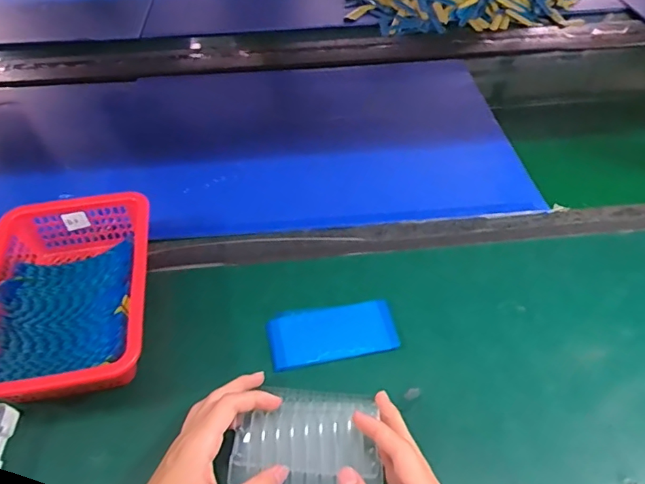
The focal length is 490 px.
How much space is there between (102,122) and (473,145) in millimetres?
552

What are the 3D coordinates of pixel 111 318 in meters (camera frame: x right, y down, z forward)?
(-0.190, 0.069, 0.438)

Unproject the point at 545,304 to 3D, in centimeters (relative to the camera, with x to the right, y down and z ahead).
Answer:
(23.1, 6.5, 51.6)

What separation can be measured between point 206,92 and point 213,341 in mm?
478

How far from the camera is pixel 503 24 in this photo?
37.83 inches

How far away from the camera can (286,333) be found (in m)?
0.485

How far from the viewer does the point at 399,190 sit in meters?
0.650

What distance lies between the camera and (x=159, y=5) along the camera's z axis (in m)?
0.991

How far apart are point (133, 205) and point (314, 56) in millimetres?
494

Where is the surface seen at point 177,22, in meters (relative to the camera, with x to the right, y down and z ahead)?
(-0.289, -0.437, 0.974)

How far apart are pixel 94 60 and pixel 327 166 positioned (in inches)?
18.39

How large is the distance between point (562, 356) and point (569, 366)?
0.035 feet

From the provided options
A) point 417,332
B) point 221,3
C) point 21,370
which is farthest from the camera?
point 221,3

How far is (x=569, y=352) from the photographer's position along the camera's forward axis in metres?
0.483

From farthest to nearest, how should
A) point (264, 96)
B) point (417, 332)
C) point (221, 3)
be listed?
point (221, 3)
point (264, 96)
point (417, 332)

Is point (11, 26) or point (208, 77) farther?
point (11, 26)

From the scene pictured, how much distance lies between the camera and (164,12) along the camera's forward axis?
3.234ft

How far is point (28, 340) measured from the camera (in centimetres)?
42.3

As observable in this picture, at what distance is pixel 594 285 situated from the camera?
533 mm

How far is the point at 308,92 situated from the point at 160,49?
28.1cm

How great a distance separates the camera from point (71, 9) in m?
0.957

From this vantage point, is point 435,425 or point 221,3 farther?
point 221,3

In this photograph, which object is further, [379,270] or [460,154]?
[460,154]
